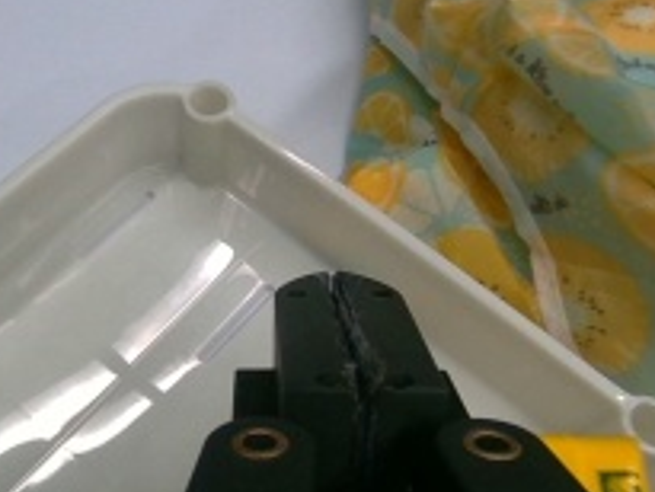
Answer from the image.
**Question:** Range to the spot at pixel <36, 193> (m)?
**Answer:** 0.207 m

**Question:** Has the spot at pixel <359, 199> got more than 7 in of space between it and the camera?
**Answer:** yes

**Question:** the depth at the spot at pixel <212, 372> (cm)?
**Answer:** 21.6 cm

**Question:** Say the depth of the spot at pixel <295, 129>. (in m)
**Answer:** 0.270 m

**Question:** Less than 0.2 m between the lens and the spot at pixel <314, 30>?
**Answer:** no

